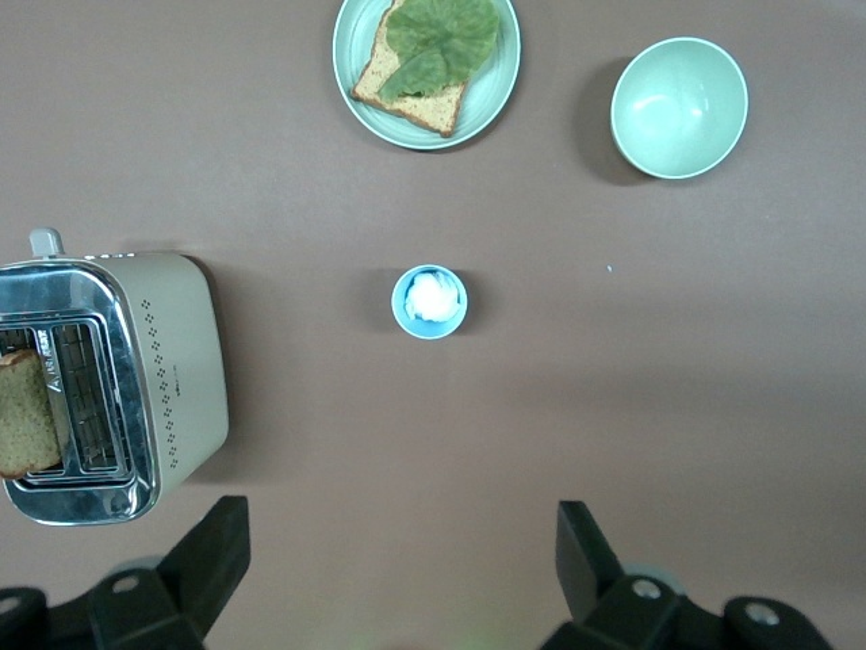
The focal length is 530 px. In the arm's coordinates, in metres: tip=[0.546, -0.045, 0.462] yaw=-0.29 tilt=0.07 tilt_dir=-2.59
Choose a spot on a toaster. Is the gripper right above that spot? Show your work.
Toaster: pixel (118, 325)
Spot straight below the gripper: (444, 337)
Offset right in the image ≈ -0.283 m
Offset up in the image ≈ 0.032 m
Image right, in the arm's axes = (cos(yaw), sin(yaw)) = (cos(-0.29), sin(-0.29)) = (0.958, -0.286)
Image up, in the arm's axes = (-sin(yaw), cos(yaw)) = (0.286, 0.958)
Move = offset right · image right + offset up · image up = -0.283 · (0.958, -0.286) + 0.032 · (0.286, 0.958) = (-0.262, 0.112) m
Target = tip + move = (0.546, -0.045) + (-0.262, 0.112) = (0.284, 0.067) m
Length of the move = √((-0.262)² + 0.112²) = 0.285 m
Lined up (within 0.02 m)? 0.285 ≥ 0.02, so no
